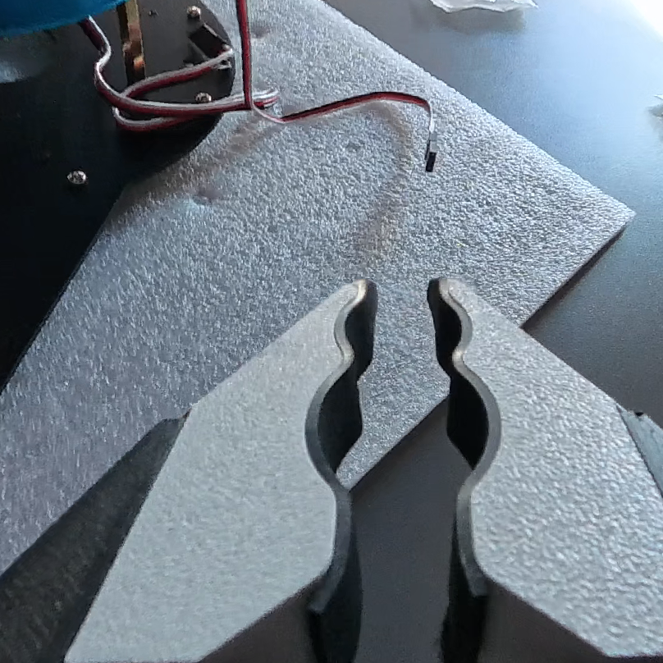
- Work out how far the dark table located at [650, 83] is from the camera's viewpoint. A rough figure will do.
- Estimated at 31 cm.
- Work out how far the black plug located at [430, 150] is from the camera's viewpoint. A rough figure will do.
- Estimated at 23 cm.
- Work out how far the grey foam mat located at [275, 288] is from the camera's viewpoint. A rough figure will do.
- Estimated at 20 cm.
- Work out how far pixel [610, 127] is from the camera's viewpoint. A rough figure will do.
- Estimated at 28 cm.
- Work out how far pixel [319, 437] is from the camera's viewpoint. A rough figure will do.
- Estimated at 10 cm.
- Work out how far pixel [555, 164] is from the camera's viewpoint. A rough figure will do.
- Estimated at 26 cm.
